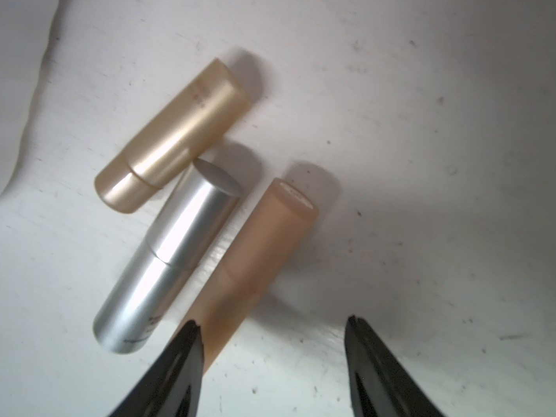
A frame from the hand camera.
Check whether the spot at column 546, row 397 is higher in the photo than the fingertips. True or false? False.
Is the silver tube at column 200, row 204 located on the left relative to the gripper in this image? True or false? True.
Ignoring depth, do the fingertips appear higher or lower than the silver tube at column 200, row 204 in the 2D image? Lower.
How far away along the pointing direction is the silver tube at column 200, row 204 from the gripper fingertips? Approx. 1.6 cm.
